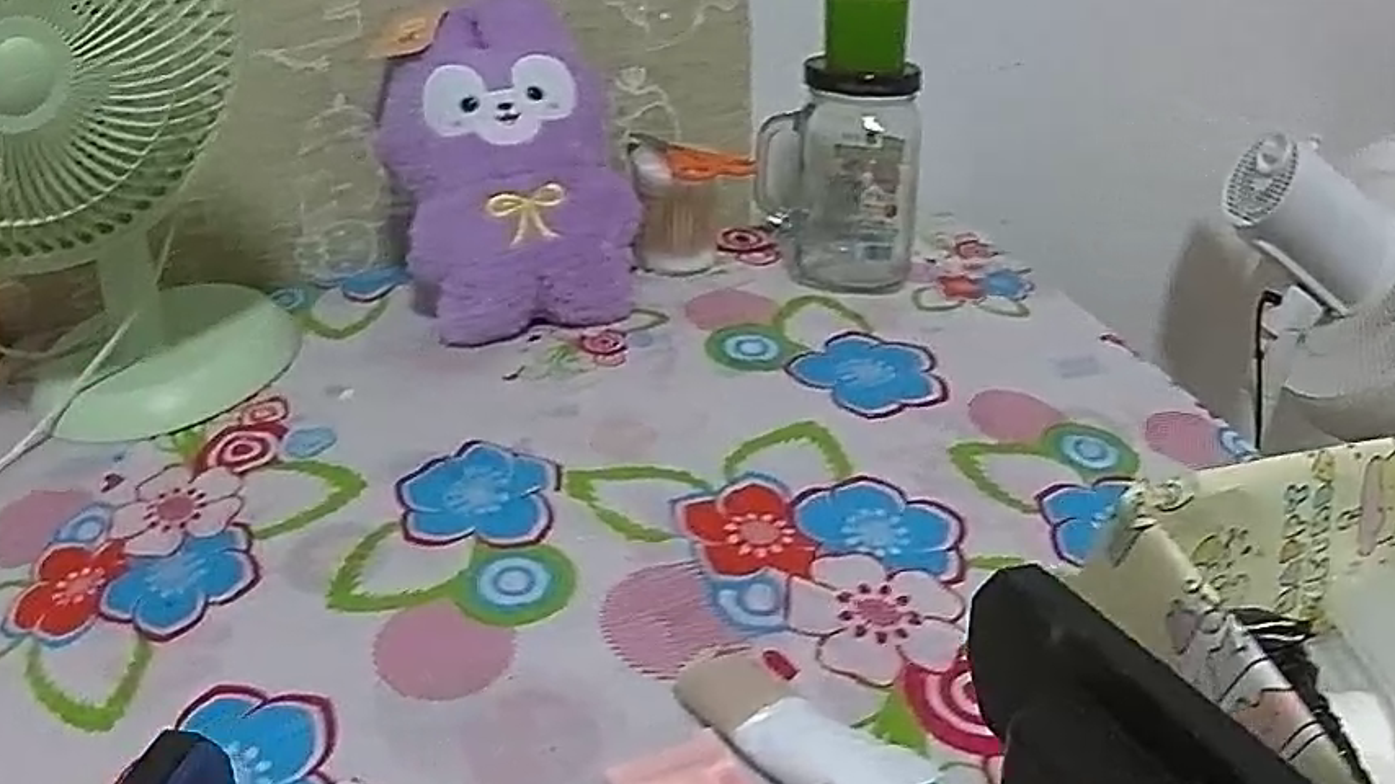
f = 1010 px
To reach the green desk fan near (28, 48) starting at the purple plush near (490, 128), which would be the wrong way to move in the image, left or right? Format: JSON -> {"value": "right"}
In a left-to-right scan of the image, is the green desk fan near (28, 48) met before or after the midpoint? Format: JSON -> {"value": "before"}
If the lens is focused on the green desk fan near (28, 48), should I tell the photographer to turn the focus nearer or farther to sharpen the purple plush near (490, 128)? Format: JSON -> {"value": "farther"}
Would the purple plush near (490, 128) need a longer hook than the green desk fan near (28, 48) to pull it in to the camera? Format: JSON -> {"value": "yes"}
